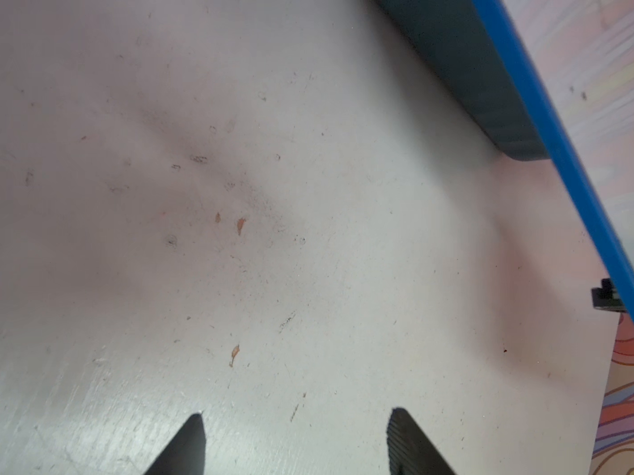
Prompt: Is the blue-rimmed whiteboard at (x=611, y=65) further left than the gripper is?
Response: No

Prompt: Determine the axial distance between the fingertips and the blue-rimmed whiteboard at (x=611, y=65). I need it in inches. Answer in a sentence.
Response: Counting only the direction the gripper points, the blue-rimmed whiteboard at (x=611, y=65) is ahead of the jaw tips by 3.7in.

